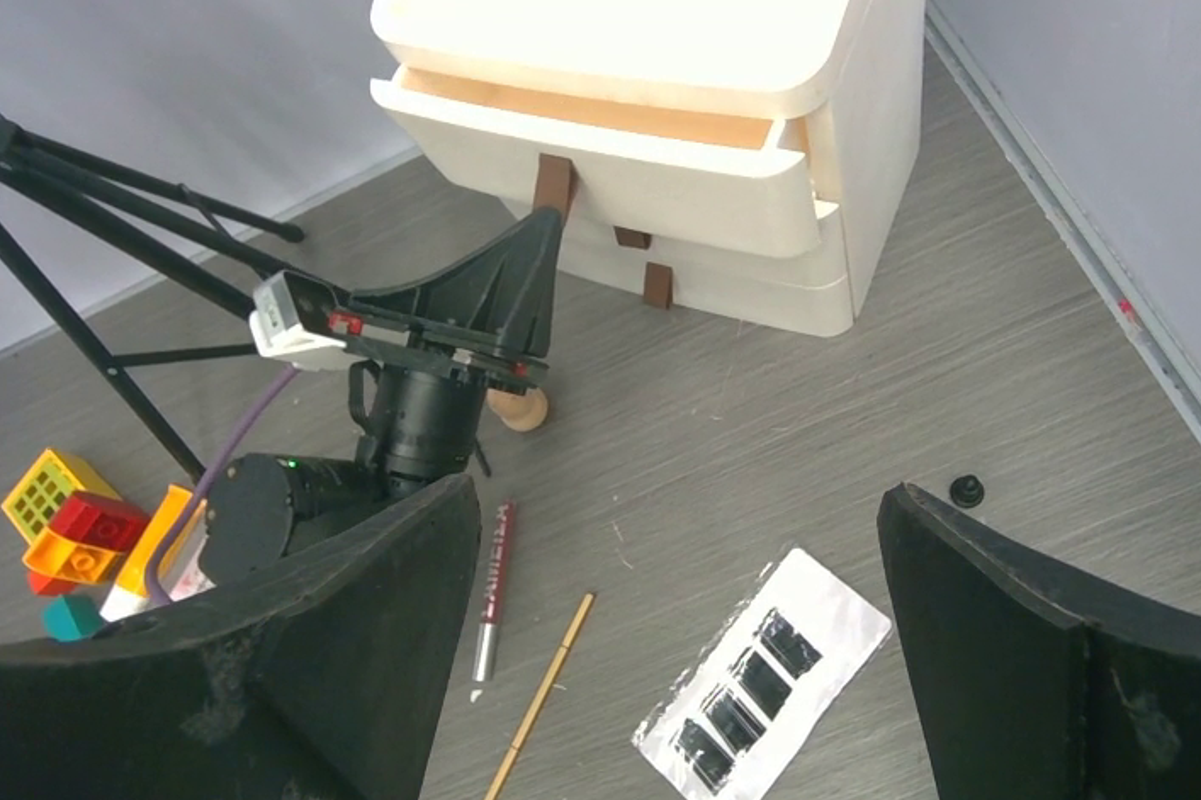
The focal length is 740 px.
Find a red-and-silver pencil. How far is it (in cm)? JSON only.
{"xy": [507, 510], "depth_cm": 55.6}
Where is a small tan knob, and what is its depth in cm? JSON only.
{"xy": [527, 416], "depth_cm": 56.4}
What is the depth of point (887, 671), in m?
0.460
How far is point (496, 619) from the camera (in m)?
0.530
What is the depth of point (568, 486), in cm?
55.8
